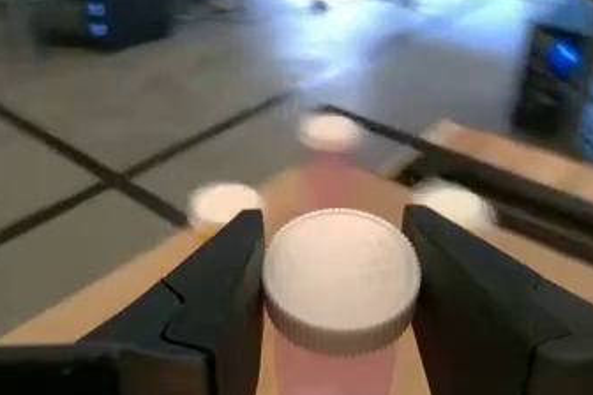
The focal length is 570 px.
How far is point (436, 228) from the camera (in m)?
0.094
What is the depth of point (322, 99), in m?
2.649
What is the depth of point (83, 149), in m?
2.251
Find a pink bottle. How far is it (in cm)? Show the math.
Pixel: (339, 260)
Opposite edges: (276, 328), (405, 328)
Size in the image = 405 - 276 = 129 px
Actual size: about 2.0 cm
Distance from the camera = focal length * actual size / size in the image = 570 * 2.0 / 129 = 8.8 cm
